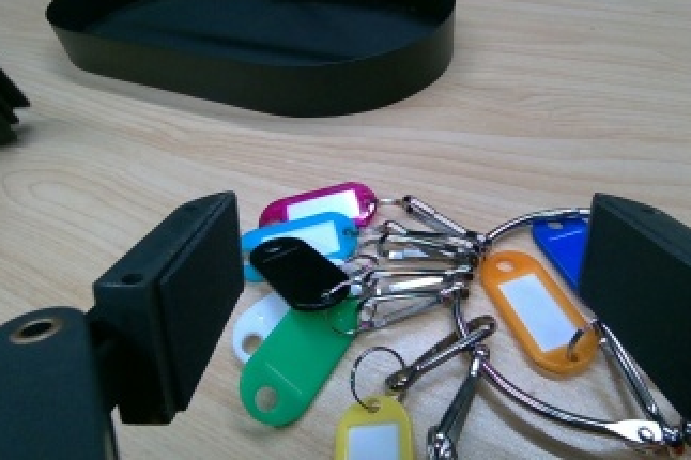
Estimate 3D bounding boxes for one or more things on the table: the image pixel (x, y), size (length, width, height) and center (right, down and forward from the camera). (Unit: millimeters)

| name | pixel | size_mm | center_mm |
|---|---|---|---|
| green key tag | [285, 373] | [41, 17, 15] | [-12, 38, 143] |
| yellow key tag | [544, 321] | [46, 21, 15] | [60, 22, 145] |

